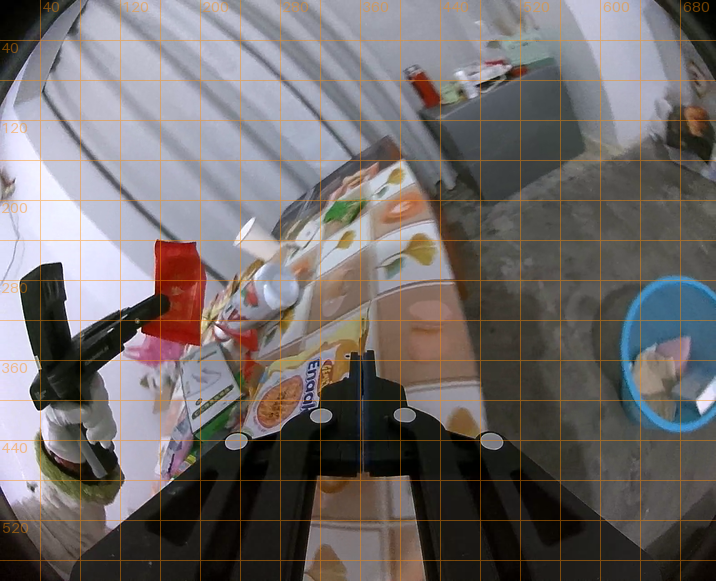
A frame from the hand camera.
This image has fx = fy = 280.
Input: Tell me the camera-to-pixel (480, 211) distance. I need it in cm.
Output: 96.8 cm
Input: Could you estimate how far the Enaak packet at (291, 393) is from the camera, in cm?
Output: 15.5 cm
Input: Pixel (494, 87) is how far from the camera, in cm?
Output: 64.5 cm
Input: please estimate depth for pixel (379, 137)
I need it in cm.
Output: 96.7 cm
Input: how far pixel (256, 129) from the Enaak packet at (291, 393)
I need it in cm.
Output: 117.2 cm
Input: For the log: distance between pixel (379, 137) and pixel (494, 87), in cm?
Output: 49.4 cm
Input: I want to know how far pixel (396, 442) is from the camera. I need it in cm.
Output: 7.2 cm
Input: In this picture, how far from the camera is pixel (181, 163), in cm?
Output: 94.2 cm
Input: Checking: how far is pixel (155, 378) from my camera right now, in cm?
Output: 104.3 cm
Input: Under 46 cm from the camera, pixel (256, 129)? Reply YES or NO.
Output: NO
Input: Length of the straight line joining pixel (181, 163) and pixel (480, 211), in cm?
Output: 131.2 cm
